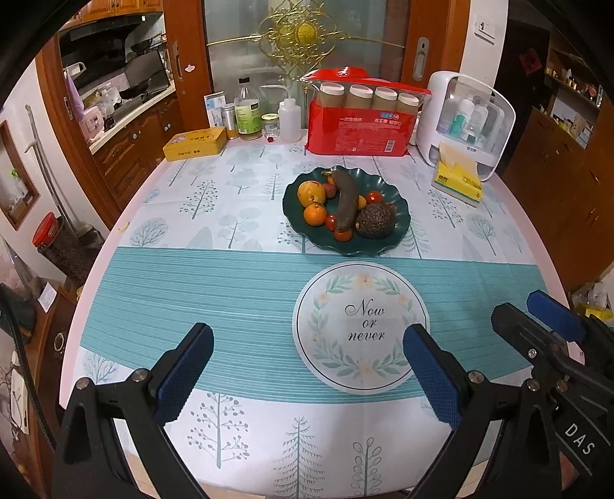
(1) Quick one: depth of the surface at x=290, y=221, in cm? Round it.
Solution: The surface at x=290, y=221 sits about 39 cm away.
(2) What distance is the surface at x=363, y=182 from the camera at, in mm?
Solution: The surface at x=363, y=182 sits about 484 mm away.
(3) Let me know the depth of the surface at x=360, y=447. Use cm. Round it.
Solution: Its depth is about 22 cm.
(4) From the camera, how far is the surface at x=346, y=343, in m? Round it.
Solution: That's 0.30 m.
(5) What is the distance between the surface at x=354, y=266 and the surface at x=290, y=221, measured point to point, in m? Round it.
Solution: Approximately 0.13 m.
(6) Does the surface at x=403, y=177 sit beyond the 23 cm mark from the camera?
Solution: Yes.
